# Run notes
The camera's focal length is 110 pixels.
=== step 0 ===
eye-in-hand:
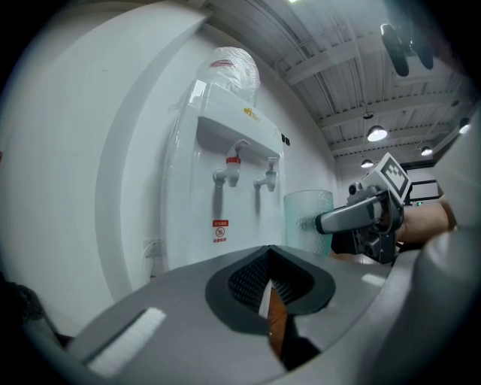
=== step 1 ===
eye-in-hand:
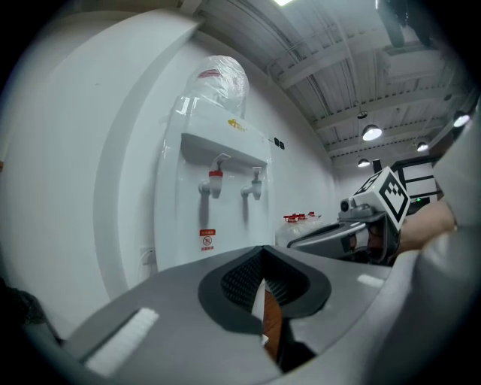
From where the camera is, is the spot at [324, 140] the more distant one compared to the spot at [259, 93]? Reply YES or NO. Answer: YES
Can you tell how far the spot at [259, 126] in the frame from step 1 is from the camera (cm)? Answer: 112.5 cm
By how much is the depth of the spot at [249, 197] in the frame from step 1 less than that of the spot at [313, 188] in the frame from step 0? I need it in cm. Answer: 157.8 cm
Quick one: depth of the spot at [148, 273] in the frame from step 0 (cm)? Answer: 30.3 cm
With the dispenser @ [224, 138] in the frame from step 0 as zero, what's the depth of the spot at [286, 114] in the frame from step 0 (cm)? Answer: 122.5 cm
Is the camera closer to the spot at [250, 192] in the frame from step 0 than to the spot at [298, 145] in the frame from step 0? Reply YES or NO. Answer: YES
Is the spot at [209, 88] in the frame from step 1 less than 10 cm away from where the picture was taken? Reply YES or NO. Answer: NO
